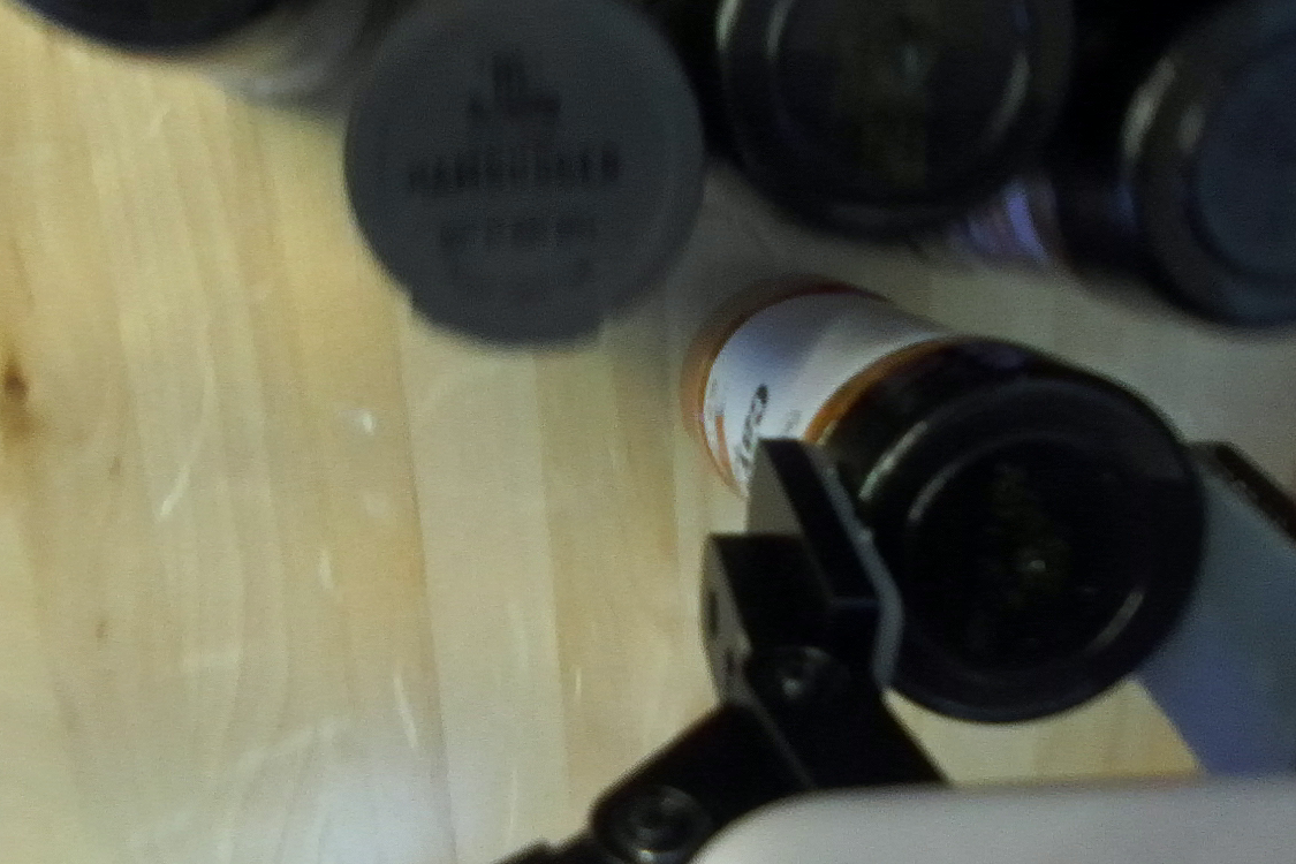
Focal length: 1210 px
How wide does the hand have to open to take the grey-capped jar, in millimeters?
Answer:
40 mm
